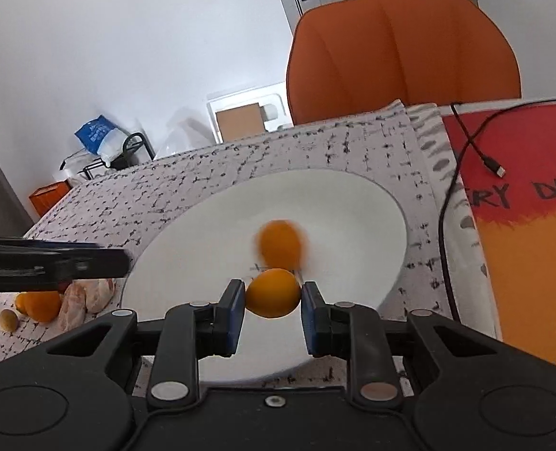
[request] Depth of the surface at (154, 44) from the viewer?
[reply] 162.0 cm.
[request] Need to know if the surface at (468, 162) is further from the camera than the surface at (87, 231). Write 1 for yes and 0 for no.
[reply] 0
[request] Is the camera more than 23 cm away from the surface at (519, 87)? Write 1 for yes and 0 for no.
[reply] 1
[request] What's the camera's distance to the surface at (261, 106)?
[reply] 171.1 cm.
[request] Compute the depth of the surface at (246, 49) in camera coordinates.
[reply] 157.0 cm.
[request] How far is the surface at (398, 214) from where the picture was taken?
[reply] 22.3 cm.
[request] Estimate the distance that separates the surface at (246, 49) and the surface at (261, 106).
[reply] 29.8 cm.
[request] The surface at (468, 162) from the surface at (519, 87), distance?
[reply] 42.7 cm.
